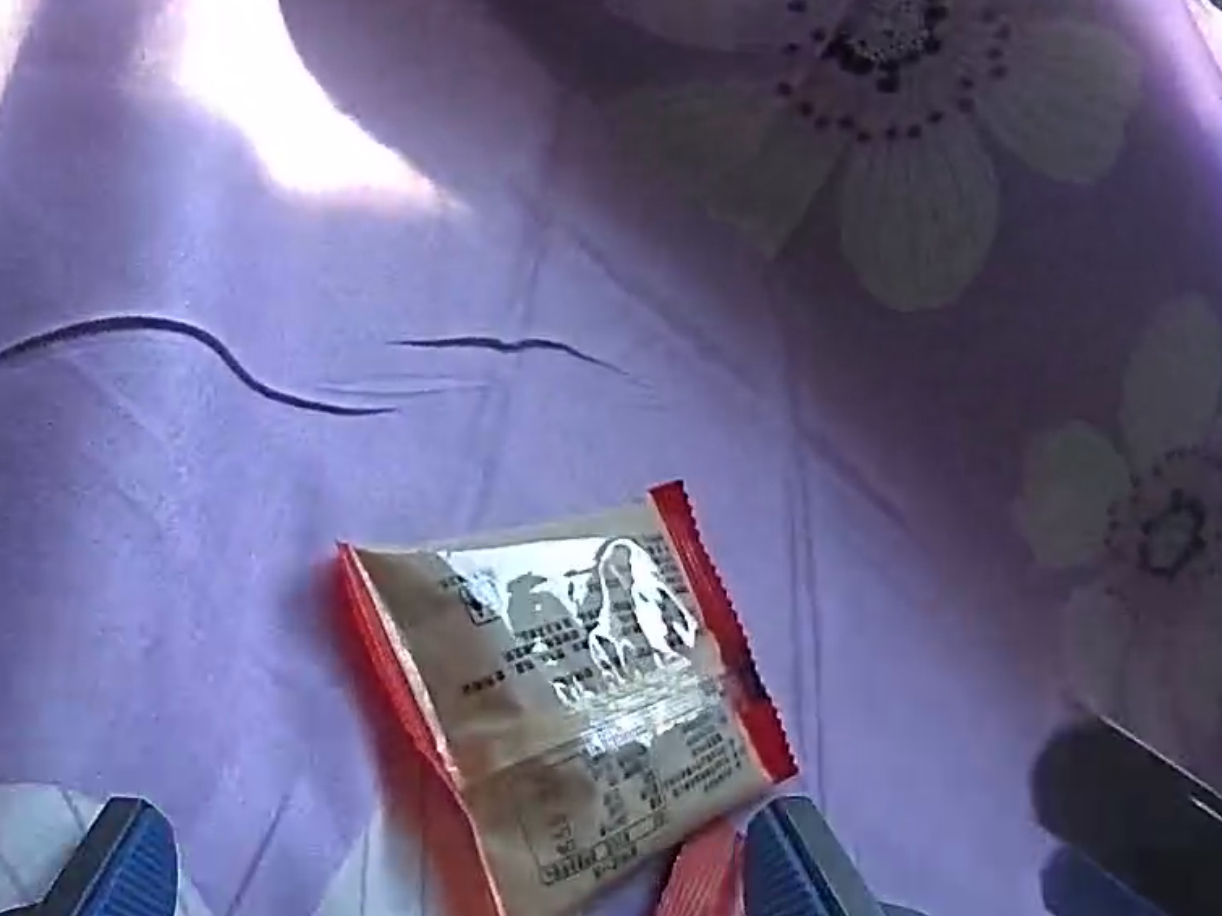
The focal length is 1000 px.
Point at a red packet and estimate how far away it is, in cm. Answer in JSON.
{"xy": [570, 669], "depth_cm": 17.6}
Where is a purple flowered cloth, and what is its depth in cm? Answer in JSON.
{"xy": [229, 10], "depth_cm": 18.5}
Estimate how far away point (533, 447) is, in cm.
20.9
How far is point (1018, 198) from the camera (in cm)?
34.2
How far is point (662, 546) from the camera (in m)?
0.210
